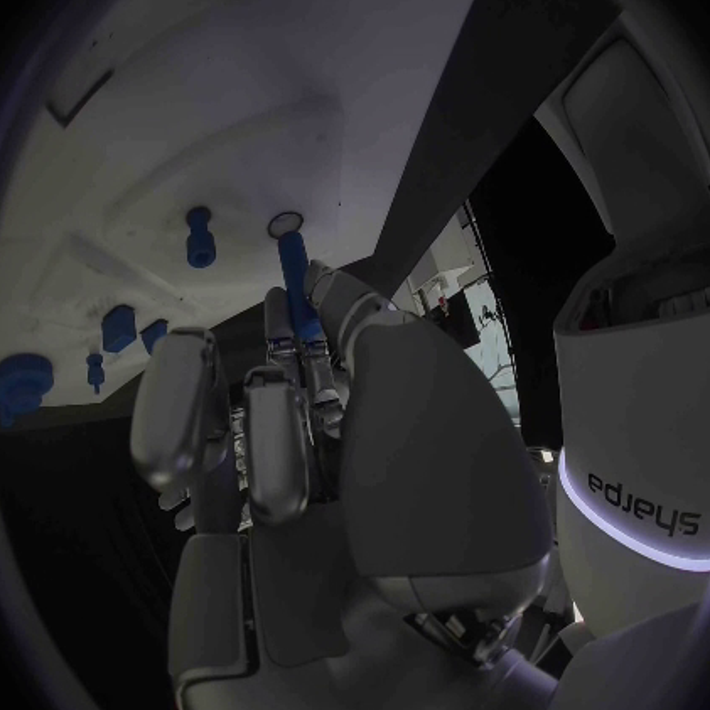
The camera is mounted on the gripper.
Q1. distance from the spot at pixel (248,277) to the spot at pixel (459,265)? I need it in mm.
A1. 1619 mm

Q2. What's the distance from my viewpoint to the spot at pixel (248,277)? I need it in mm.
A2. 164 mm

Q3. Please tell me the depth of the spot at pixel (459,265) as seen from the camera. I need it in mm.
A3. 1476 mm

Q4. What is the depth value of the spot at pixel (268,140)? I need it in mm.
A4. 73 mm

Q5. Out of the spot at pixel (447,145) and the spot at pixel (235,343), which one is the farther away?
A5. the spot at pixel (235,343)

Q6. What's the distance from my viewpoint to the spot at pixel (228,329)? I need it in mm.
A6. 249 mm

